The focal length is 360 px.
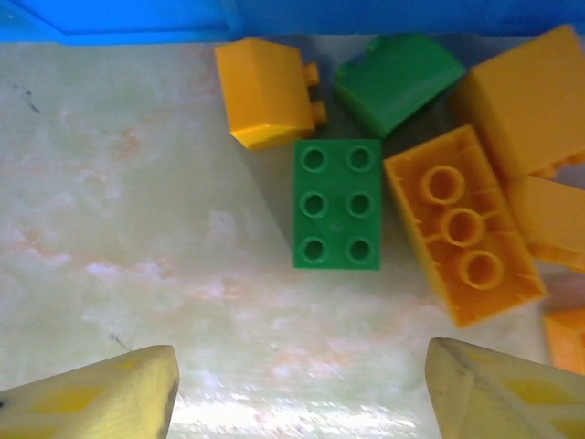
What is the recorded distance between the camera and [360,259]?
0.126 meters

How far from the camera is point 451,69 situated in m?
0.114

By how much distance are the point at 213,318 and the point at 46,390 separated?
0.087 meters

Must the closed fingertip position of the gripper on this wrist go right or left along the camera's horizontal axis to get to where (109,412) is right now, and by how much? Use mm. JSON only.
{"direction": "left", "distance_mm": 35}

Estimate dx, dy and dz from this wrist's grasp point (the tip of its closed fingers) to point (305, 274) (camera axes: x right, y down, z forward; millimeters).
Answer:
(3, -14, 57)

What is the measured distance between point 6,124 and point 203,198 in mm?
101

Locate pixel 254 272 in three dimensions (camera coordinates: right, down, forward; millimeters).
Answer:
(-17, 22, 152)

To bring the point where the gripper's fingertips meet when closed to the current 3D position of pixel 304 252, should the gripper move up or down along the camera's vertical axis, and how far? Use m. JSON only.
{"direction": "up", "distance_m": 0.025}

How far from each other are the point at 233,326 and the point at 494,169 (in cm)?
11.9

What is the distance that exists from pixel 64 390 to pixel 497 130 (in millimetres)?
137

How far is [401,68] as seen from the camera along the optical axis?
12.0 cm

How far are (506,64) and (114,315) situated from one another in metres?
0.181

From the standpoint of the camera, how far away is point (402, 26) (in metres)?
0.119

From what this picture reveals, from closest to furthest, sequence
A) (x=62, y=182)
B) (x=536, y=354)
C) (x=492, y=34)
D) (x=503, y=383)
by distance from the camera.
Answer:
(x=503, y=383)
(x=492, y=34)
(x=536, y=354)
(x=62, y=182)

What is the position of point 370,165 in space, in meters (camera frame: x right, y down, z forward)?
(0.026, -0.019, 0.125)

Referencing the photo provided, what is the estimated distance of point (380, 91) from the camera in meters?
0.120

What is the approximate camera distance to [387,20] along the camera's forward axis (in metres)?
0.115

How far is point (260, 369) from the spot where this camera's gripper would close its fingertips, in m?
0.067

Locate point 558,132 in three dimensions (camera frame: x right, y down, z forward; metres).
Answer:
(0.083, -0.028, 0.110)

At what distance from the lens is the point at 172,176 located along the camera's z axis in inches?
6.13

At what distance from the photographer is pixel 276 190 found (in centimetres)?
15.1

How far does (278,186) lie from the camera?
0.495ft

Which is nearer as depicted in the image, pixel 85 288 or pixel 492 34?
pixel 492 34

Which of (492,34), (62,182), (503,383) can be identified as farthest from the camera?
(62,182)

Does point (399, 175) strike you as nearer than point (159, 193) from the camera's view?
Yes

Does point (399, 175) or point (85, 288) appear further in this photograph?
point (85, 288)

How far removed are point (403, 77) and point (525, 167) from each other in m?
0.049
